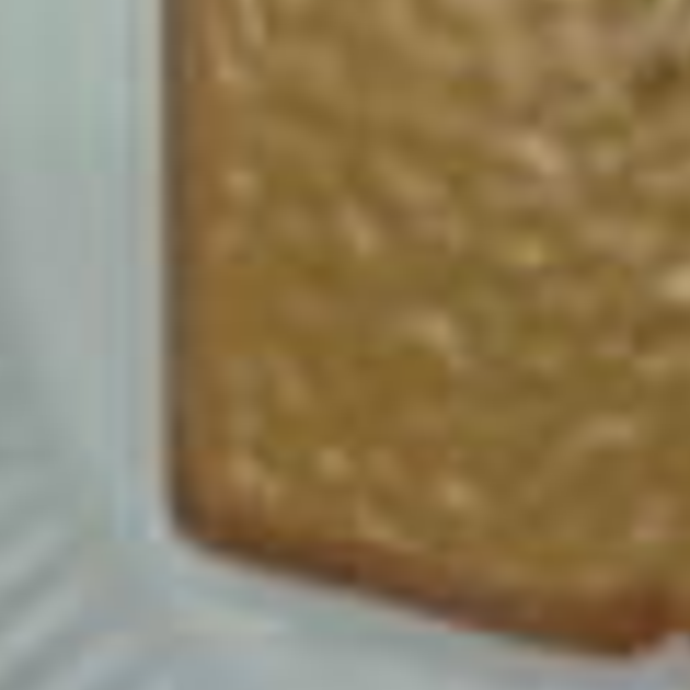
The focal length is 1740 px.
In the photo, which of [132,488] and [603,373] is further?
[132,488]

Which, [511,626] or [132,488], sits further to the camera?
[132,488]

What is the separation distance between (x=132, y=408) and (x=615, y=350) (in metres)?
0.07

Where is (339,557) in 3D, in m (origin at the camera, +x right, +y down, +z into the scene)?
(-0.001, 0.020, 0.165)

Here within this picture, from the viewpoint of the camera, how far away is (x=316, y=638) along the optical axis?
0.609 ft

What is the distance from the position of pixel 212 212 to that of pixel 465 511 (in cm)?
3.7

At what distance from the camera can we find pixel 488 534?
155mm

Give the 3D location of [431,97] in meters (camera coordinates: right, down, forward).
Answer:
(0.007, -0.021, 0.149)

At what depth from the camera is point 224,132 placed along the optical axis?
0.525 ft

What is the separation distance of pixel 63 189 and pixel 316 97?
0.161 feet

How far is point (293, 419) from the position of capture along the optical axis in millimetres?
164

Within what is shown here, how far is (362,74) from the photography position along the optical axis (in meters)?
0.15

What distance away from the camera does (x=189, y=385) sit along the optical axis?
0.17 m

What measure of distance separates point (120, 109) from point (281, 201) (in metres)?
0.04

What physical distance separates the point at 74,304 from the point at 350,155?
2.11 inches

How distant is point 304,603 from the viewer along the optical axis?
0.610 feet

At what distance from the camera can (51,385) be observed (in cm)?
19.8

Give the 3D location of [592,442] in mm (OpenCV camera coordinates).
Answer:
(21, 8, 148)

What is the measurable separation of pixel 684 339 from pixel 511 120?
2.3cm

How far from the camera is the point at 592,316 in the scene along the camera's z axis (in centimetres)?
14.6
